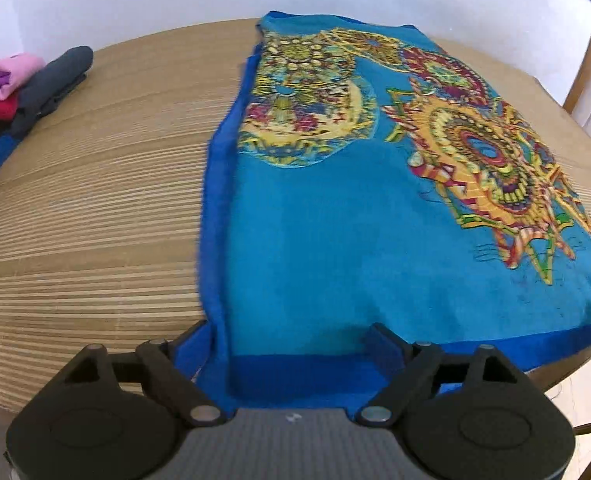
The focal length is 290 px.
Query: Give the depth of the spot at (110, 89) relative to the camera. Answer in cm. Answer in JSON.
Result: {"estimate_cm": 32.0}
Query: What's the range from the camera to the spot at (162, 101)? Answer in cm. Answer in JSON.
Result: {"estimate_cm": 27.9}
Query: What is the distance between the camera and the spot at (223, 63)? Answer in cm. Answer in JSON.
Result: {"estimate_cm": 34.2}
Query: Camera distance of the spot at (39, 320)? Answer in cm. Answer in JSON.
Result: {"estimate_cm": 13.3}
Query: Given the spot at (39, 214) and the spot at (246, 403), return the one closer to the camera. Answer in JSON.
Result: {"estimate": "spot at (246, 403)"}
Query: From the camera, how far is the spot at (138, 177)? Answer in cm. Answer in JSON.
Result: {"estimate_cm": 20.6}
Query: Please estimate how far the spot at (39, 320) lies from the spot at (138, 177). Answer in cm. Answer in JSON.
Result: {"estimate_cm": 13.4}
